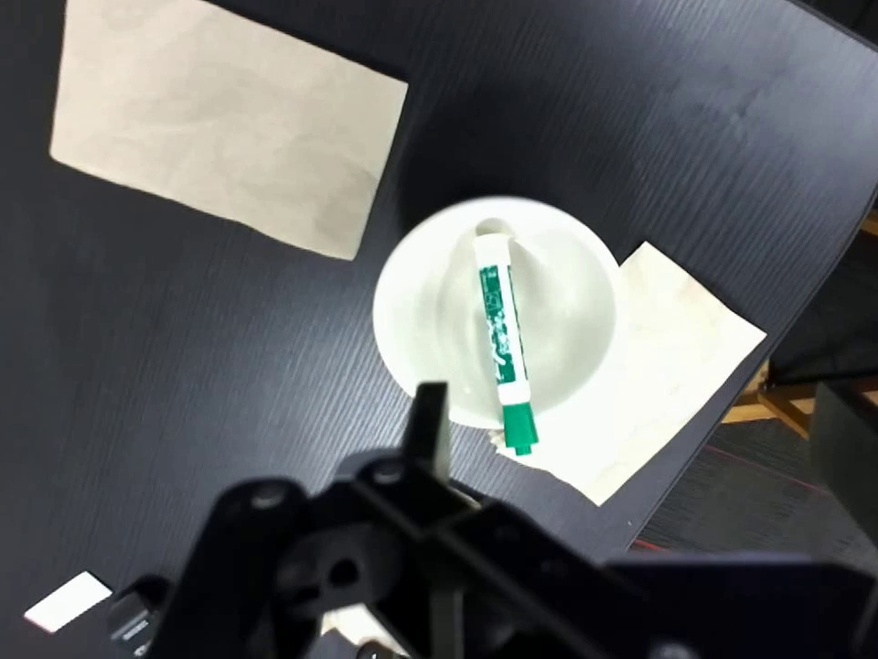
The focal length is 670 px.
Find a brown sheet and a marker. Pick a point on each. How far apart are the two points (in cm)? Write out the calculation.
Brown sheet: at (690, 347), depth: about 42.1 cm
Marker: at (505, 334), depth: about 36.9 cm
Gap across the image: about 11.6 cm
Depth gap = 42.1 - 36.9 = 5.2 cm
Straight-line distance = sqrt(gap across the image^2 + depth gap^2) = sqrt(11.6^2 + 5.2^2) = 12.7 cm
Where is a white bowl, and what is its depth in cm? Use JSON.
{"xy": [565, 317], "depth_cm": 39.0}
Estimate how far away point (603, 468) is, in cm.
46.3
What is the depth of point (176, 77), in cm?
33.9
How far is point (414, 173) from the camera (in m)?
0.365
